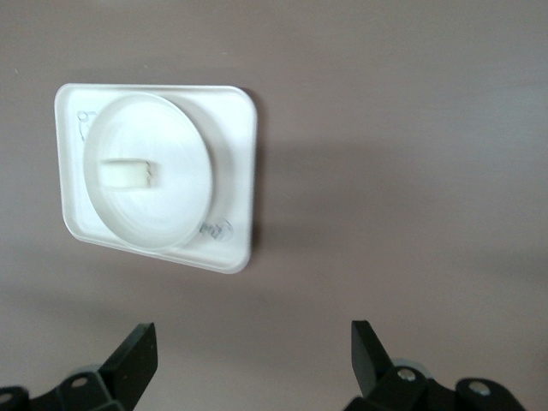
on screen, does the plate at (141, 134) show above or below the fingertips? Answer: In the picture, the plate at (141, 134) is above the fingertips.
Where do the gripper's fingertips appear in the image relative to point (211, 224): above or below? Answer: The gripper's fingertips appear below point (211, 224) in the image.
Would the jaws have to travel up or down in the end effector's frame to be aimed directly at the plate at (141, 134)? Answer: You'd move up.
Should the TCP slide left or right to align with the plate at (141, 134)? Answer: Looks like left.
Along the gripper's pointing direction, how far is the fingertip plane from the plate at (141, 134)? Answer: Around 287 mm forward.
